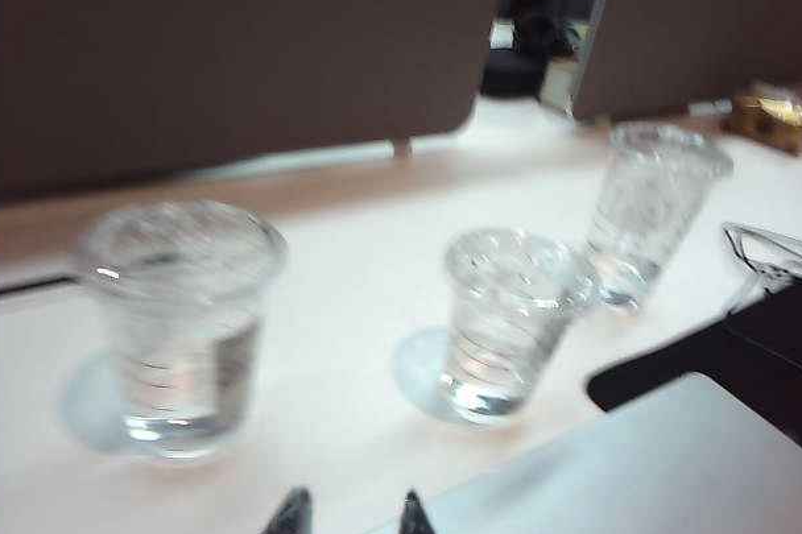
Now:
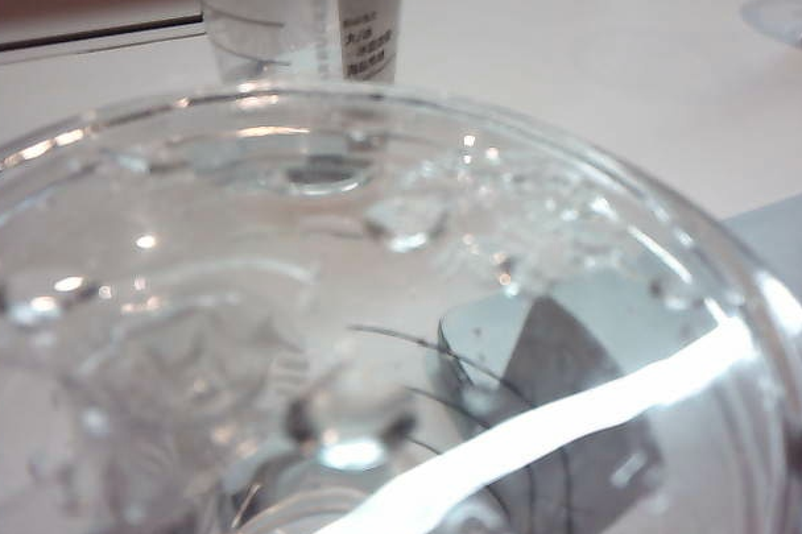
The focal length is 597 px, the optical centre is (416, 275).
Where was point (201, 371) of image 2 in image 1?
out of view
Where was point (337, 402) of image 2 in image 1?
out of view
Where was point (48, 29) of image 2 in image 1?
out of view
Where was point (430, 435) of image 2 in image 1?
out of view
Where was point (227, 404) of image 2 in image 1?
out of view
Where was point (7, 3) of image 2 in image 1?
out of view
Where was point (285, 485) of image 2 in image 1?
out of view
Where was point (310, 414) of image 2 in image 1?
out of view
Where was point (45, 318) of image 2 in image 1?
out of view
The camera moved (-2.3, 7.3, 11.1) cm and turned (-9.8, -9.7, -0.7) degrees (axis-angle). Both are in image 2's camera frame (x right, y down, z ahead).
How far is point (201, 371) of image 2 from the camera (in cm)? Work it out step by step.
Same point in image 1: out of view, so can't triangulate
Depth by eye ≈ 20.1 cm
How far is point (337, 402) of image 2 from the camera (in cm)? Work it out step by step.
Same point in image 1: out of view, so can't triangulate
Depth by eye ≈ 19.5 cm
